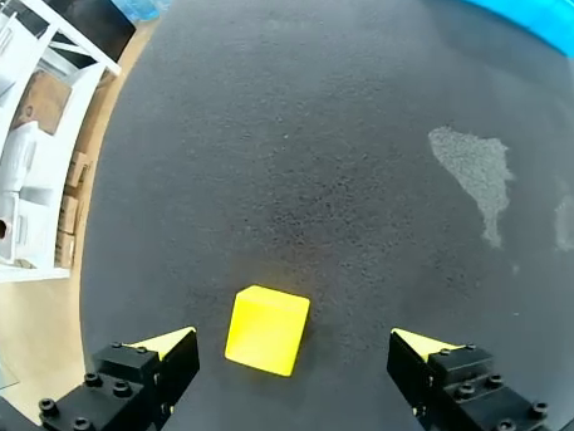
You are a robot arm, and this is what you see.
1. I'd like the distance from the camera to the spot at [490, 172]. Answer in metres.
around 0.123 m
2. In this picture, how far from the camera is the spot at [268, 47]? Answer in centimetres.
around 15.2 cm
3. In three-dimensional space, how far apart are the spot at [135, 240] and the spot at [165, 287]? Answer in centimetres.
around 3.6 cm
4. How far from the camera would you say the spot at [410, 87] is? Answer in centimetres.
around 13.6 cm
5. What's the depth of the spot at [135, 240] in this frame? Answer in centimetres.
around 14.4 cm
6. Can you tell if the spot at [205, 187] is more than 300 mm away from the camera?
no
